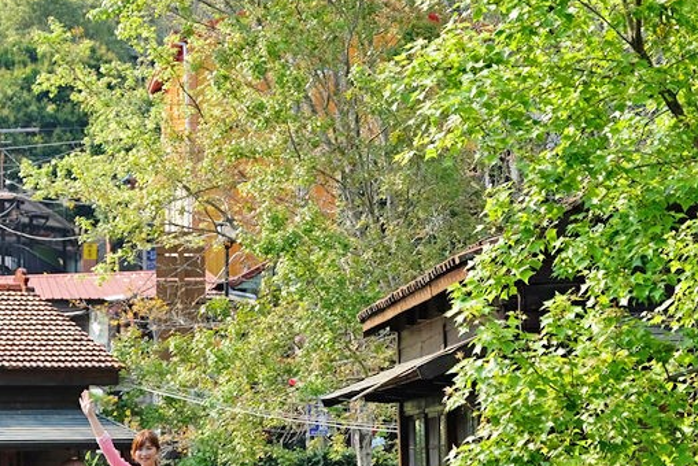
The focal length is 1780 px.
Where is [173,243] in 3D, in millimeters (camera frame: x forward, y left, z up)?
(30435, 3003, -176)

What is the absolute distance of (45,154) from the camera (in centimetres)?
6129

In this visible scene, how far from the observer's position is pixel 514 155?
12.8 metres

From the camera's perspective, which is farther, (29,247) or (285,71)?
(29,247)

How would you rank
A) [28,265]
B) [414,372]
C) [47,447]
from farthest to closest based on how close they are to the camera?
[28,265] > [47,447] > [414,372]

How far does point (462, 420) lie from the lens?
1867 cm

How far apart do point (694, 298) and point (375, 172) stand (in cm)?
1634

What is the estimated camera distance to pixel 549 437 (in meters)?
11.0

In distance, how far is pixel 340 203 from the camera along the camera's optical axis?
27.9 meters

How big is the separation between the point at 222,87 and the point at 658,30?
16645 mm

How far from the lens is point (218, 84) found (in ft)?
89.6

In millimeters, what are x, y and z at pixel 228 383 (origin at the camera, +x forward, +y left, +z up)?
(27664, 1880, -2339)

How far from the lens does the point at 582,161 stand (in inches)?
436

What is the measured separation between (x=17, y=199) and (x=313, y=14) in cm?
3038

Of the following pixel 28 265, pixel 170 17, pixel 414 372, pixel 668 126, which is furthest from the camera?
pixel 28 265

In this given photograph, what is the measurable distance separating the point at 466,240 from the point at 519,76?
17.0 metres

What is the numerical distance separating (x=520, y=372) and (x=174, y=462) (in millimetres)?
23840

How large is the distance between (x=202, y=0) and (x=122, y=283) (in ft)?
58.6

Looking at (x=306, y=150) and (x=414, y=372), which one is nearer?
(x=414, y=372)

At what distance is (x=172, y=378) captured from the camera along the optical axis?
96.0ft

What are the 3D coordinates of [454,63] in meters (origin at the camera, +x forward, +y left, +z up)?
(11.66, -0.69, 1.10)

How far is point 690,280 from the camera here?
1123 centimetres

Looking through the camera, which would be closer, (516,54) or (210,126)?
(516,54)
